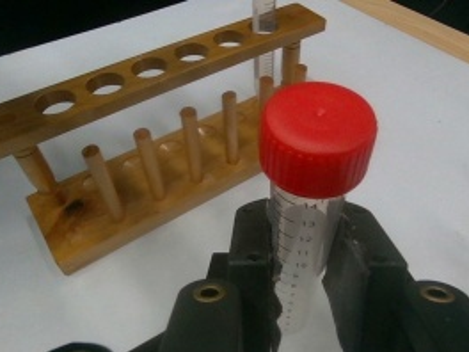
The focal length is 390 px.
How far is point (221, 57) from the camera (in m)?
0.25
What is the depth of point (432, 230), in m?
0.27
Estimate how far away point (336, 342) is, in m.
0.22
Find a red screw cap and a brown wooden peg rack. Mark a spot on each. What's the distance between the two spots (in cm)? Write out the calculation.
Red screw cap: pixel (318, 125), depth ≈ 5.3 cm
Brown wooden peg rack: pixel (98, 208), depth ≈ 26.0 cm
Offset in the image plane ≈ 11.8 cm
Depth offset = 26.0 − 5.3 = 20.7 cm
Total distance = √(offset in the image plane² + depth offset²) = √(11.8² + 20.7²) = 23.8 cm
